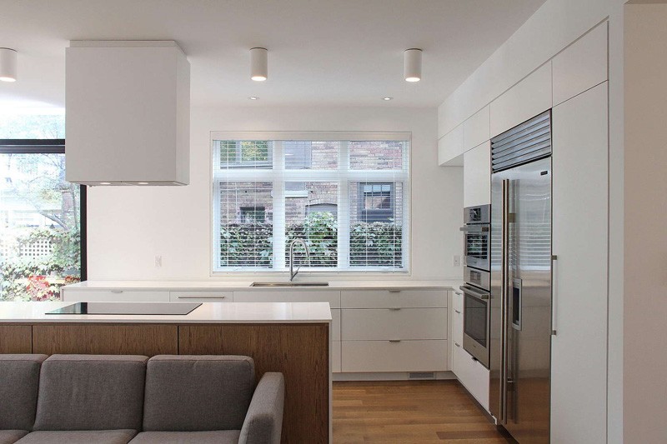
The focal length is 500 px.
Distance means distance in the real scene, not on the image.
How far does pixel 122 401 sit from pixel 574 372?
6.96ft

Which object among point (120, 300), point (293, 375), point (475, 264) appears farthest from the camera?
point (120, 300)

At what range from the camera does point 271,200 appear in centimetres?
499

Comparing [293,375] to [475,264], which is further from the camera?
[475,264]

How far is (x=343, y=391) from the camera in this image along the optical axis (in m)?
4.23

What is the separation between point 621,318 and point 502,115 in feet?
5.35

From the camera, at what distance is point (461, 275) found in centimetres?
497

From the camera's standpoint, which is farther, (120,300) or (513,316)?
(120,300)

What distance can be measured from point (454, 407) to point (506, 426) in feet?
2.48

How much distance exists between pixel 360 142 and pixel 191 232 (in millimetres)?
1908

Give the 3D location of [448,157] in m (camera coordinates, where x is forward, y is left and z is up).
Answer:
(4.49, -1.04, 0.58)

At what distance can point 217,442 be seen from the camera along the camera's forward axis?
221cm

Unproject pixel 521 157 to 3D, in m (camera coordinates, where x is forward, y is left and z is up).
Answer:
(2.85, -1.08, 0.37)

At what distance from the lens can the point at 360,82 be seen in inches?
159

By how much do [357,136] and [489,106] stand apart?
1.75m

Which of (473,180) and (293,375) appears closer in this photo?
(293,375)

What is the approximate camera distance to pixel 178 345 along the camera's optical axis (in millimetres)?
2637

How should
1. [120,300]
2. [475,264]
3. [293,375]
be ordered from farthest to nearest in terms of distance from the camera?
[120,300], [475,264], [293,375]

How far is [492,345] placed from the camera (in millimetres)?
3291

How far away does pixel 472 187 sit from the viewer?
3.78 m

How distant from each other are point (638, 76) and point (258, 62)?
217cm

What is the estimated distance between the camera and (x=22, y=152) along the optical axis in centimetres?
500

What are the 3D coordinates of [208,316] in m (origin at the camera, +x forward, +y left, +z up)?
(2.74, 0.69, -0.52)
